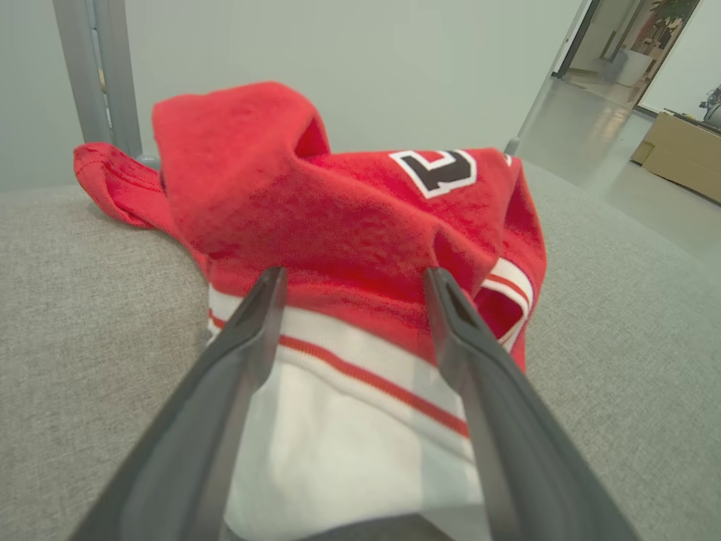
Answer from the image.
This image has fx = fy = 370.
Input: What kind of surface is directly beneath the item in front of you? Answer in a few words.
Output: A grey fabric-like surface
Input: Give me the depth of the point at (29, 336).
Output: The depth at the point at (29, 336) is 156 mm.
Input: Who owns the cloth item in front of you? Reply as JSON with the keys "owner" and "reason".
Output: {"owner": null, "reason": "I can't tell who owns it from a photo."}
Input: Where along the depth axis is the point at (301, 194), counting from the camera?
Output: Seen from the camera, the point at (301, 194) lies at a depth of 90 mm.
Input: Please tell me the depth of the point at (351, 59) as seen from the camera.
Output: The point at (351, 59) appears at a camera distance of 637 mm.
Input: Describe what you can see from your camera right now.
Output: A crumpled red and white piece of clothing with stripes and a black and white character on it lies on a grey surface, with two dark gripper fingers in front of it. Behind it is a plain pale panel. In the upper right, a smooth floor leads to a doorway, with a brown cardboard box near the edge of the view.
